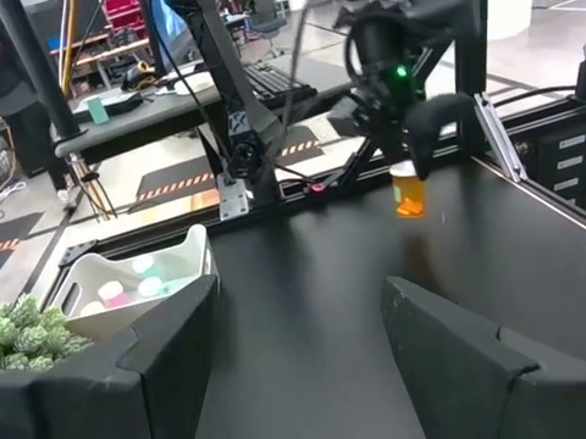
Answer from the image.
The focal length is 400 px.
Looking at this frame, should the TCP go left to align with the white cap @ (111,290)? True or false? Answer: True.
What's the remaining forward stroke to the white cap @ (111,290)? [millimetres] Answer: 343
